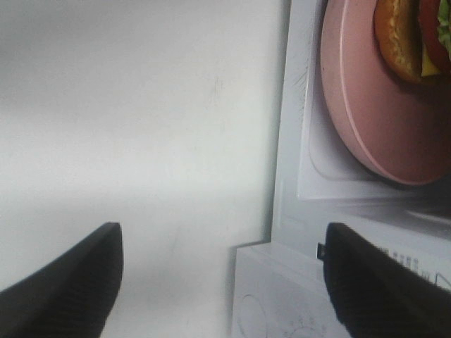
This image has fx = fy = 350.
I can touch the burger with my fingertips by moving 14.4 centimetres to the right, 6.6 centimetres up and 17.8 centimetres forward.
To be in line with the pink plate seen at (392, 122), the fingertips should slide 14.5 centimetres to the right.
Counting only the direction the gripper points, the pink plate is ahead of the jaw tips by 18.5 centimetres.
